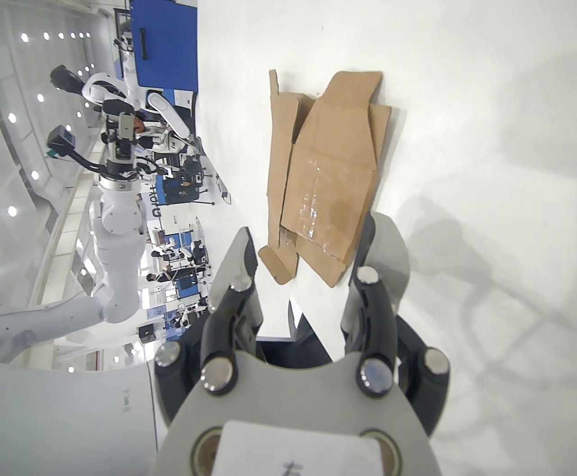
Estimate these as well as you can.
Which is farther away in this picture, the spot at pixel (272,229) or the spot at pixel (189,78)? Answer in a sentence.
I think the spot at pixel (189,78).
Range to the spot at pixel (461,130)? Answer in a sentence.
The depth is 10.1 cm.
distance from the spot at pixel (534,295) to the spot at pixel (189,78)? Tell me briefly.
Somewhere around 154.5 cm.
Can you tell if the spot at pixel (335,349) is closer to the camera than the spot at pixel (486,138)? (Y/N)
N
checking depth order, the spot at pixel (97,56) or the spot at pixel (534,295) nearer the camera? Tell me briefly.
Should be the spot at pixel (534,295).
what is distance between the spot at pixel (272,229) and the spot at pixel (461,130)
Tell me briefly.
Around 21.2 cm, point to point.
